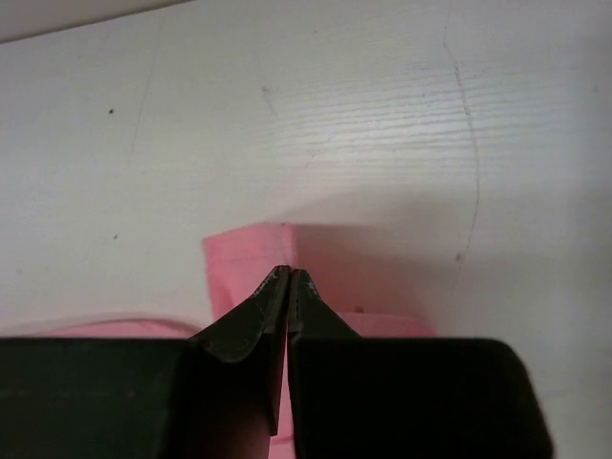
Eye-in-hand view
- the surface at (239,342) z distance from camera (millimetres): 76
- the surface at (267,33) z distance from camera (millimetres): 243
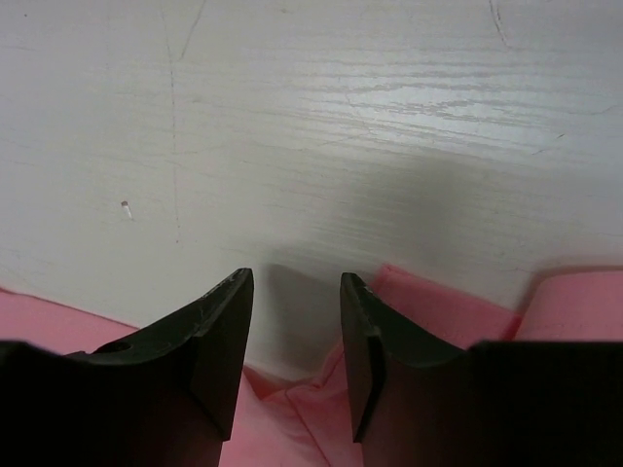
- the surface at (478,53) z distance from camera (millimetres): 129
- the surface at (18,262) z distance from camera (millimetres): 210
